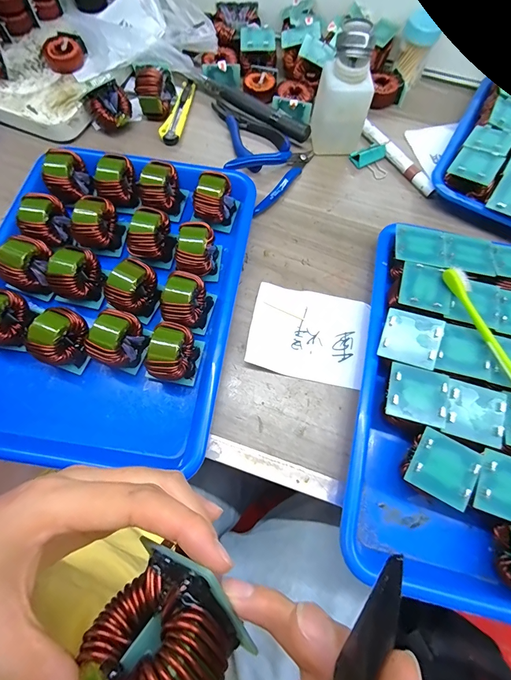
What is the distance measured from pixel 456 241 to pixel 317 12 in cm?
38.1

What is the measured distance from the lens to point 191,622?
0.112 meters

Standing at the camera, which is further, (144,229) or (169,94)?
(169,94)

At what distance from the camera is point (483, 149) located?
0.369m

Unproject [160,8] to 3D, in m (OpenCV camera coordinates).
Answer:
(-0.127, -0.444, 0.440)

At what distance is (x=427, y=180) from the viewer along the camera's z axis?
399mm

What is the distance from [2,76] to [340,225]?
465mm

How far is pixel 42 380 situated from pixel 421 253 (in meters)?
0.381

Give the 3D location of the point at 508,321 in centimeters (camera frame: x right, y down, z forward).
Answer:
(22.8, -1.6, 29.6)

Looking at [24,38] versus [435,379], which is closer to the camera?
[435,379]

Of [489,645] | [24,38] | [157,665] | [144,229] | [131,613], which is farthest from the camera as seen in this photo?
[24,38]

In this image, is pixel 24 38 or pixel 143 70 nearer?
pixel 143 70

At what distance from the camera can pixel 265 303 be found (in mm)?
344

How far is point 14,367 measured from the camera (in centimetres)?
31.2

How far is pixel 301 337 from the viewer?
0.335 meters

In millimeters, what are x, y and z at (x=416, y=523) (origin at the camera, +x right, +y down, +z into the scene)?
(134, 153, 273)

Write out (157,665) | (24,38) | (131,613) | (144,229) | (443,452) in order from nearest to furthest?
1. (157,665)
2. (131,613)
3. (443,452)
4. (144,229)
5. (24,38)

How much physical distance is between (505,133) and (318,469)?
0.438 m

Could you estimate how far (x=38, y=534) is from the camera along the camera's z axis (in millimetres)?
120

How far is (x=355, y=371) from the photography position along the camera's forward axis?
0.323m

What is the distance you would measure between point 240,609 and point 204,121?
0.511 metres

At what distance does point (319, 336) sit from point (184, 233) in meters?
0.169

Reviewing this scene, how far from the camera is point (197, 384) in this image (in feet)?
0.997
